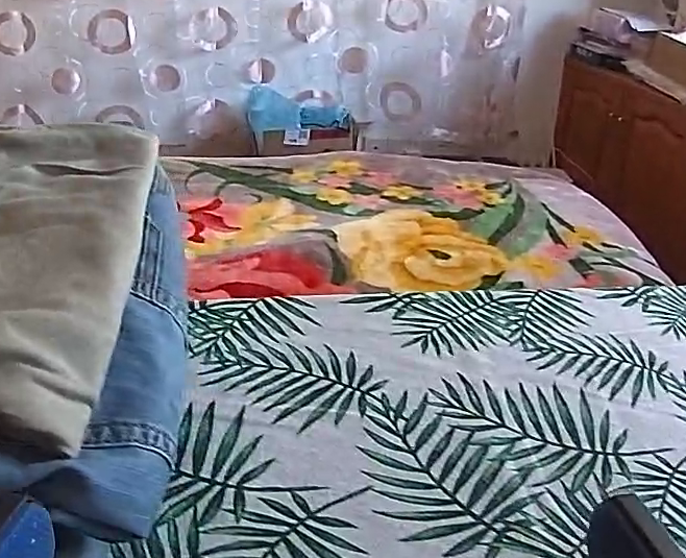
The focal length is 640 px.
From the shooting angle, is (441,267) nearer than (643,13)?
Yes

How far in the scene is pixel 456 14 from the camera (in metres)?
1.976

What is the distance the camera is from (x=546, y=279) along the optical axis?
1.061 meters

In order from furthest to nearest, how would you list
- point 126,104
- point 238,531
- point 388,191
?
point 126,104, point 388,191, point 238,531

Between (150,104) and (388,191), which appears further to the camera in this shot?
(150,104)

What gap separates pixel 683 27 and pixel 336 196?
4.827 feet

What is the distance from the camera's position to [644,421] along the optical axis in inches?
13.59

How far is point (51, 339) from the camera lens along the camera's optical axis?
0.223 m

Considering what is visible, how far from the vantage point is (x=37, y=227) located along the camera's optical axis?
28.2 cm

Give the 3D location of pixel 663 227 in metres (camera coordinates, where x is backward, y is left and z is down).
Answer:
(-1.746, -0.948, -0.164)

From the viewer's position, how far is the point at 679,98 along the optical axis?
1647 mm

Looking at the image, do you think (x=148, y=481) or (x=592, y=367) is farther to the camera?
(x=592, y=367)

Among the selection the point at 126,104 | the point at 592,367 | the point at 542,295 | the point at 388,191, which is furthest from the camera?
the point at 126,104

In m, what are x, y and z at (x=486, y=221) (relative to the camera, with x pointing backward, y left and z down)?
(-1.238, -0.279, -0.113)

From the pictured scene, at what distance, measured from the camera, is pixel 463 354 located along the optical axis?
15.56 inches

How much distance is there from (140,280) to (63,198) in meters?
0.068

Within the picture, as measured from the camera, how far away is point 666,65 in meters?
1.725

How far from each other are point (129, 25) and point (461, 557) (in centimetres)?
191.0

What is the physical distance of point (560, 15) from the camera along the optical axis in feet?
6.765

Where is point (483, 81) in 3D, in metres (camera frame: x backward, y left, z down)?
(-2.103, -0.478, -0.675)

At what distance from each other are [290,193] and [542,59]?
4.370ft

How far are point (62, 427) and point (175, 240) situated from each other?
0.137m

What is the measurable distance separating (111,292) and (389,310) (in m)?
0.218
